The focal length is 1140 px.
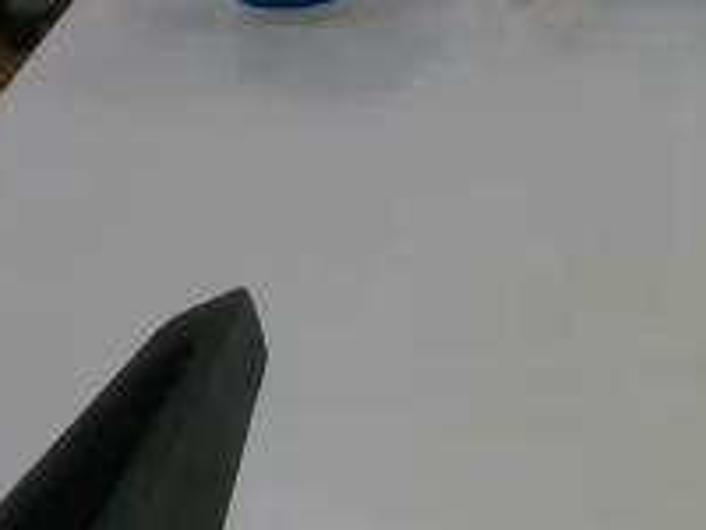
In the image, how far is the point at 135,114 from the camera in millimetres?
465

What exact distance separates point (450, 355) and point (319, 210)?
0.291 feet

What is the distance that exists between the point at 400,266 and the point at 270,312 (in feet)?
0.140

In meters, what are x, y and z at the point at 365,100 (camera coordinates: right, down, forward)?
(0.007, -0.062, 0.451)

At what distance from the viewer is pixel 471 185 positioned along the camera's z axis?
39.8cm

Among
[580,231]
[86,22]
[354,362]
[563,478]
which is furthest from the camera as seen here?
[86,22]

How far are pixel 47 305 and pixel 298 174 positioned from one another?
0.094 meters

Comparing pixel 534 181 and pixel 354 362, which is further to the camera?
pixel 534 181

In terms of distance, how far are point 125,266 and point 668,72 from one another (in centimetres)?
21.3

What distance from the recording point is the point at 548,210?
1.247 feet

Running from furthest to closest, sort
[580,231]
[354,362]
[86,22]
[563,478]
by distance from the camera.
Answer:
[86,22]
[580,231]
[354,362]
[563,478]

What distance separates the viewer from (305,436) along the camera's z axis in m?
0.315

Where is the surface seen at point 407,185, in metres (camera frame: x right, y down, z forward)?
(0.020, -0.027, 0.403)

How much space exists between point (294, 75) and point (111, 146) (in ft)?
0.248

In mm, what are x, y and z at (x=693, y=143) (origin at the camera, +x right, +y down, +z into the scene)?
(121, -44, 399)

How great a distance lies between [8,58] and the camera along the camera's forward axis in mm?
2195

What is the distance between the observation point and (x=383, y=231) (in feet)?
1.260

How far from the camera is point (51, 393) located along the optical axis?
0.347 metres

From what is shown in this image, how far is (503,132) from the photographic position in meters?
0.422

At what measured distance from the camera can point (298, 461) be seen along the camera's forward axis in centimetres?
30.9

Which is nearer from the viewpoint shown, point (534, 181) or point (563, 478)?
point (563, 478)

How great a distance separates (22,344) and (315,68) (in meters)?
0.170
